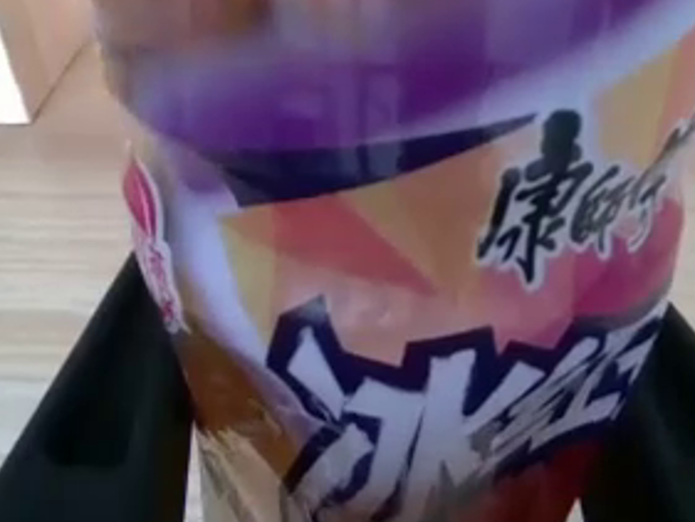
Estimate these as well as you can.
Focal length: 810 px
Operator: How do the spot at pixel (38,355) and the spot at pixel (18,35) compare, which is closer to the camera? Use a full sentence.
Robot: For the spot at pixel (38,355) versus the spot at pixel (18,35), closer to the camera is the spot at pixel (38,355).
Operator: I'd like the distance from the camera to the spot at pixel (65,164). In centimetres, please. Round it. Use a full sentence.
Robot: From the viewpoint of this photo, the spot at pixel (65,164) is 31cm away.
Operator: Estimate the camera's range to the spot at pixel (97,137). In centimetres, please. Round it. Use a full sentence.
Robot: The spot at pixel (97,137) appears at a camera distance of 32cm.
Operator: What's the distance from my viewpoint to the spot at pixel (48,184) in centimetres? Round it. Use a full sentence.
Robot: The camera is separated from the spot at pixel (48,184) by 30cm.
Operator: For the log: distance between the spot at pixel (38,355) and the spot at pixel (65,164) in centimetres? Round it. Use a full sentence.
Robot: Measured point to point, the spot at pixel (38,355) and the spot at pixel (65,164) are 10cm apart.
Operator: The spot at pixel (97,137) from the spot at pixel (48,184), distance in centimetres? Round it. Use a full sentence.
Robot: Taking depth into account, the spot at pixel (97,137) and the spot at pixel (48,184) are 3cm apart.
